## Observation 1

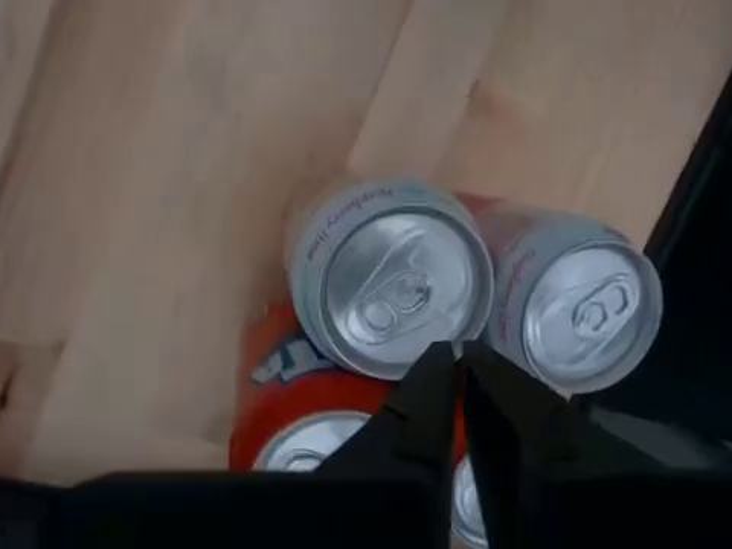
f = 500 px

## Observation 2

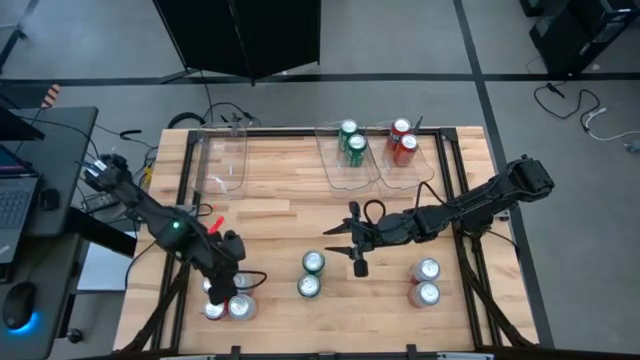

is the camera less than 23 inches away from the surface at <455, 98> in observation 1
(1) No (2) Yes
(2) Yes

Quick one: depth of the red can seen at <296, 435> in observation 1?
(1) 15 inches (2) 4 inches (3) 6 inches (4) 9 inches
(3) 6 inches

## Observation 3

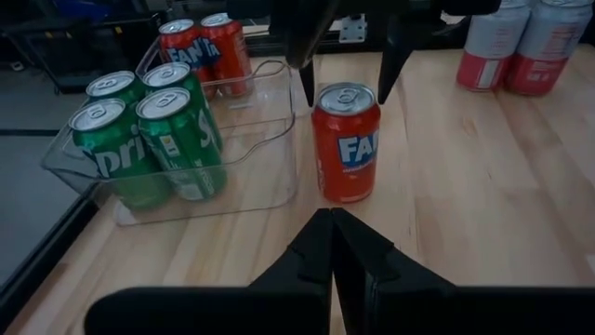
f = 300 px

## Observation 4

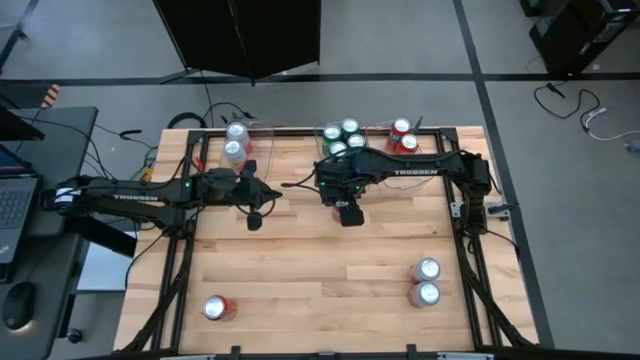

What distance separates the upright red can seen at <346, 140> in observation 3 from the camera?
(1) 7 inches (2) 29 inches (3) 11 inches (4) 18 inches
(3) 11 inches

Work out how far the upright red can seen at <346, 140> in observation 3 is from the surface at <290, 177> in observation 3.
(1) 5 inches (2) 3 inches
(1) 5 inches

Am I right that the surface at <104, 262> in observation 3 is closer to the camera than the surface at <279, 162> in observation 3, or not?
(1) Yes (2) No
(1) Yes

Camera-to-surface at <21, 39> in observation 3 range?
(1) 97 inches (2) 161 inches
(1) 97 inches

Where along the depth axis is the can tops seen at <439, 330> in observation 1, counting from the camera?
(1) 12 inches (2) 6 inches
(2) 6 inches

